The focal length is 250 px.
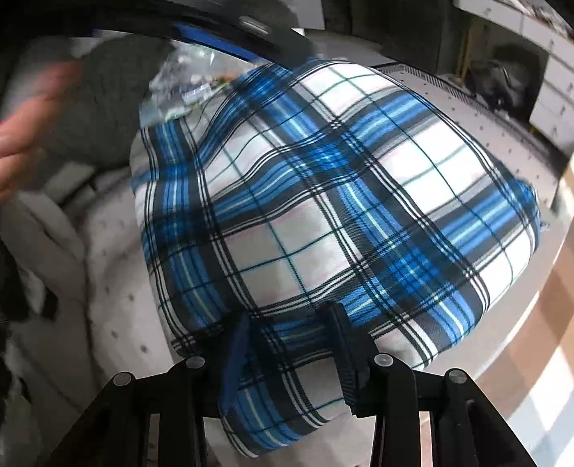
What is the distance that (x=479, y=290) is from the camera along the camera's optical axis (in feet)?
0.327

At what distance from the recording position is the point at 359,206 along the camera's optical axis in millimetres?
127

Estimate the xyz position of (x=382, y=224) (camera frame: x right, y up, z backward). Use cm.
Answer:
(4.8, 0.5, -12.2)

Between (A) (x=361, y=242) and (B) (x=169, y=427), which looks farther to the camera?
(A) (x=361, y=242)

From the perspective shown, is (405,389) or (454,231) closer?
(405,389)

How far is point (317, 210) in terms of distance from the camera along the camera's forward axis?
0.128 meters

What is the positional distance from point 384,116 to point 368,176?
48 mm

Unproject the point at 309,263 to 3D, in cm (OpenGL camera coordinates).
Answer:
(1.1, -1.4, -12.0)

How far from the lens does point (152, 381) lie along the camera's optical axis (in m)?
0.066

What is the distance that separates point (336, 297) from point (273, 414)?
0.214ft

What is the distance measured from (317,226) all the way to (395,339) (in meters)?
0.066

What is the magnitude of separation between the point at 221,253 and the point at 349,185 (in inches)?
3.09

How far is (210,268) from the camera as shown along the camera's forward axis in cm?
13.1

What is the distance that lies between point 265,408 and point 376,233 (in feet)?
0.335

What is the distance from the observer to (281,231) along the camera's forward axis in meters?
0.129

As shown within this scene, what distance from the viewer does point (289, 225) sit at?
0.128 meters

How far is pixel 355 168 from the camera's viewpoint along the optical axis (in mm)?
136

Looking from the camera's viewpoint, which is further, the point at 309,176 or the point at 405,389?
the point at 309,176

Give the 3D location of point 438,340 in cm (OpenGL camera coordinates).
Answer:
(7.0, -4.8, -9.4)

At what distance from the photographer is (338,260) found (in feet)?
0.388

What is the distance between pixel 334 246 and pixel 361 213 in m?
0.023
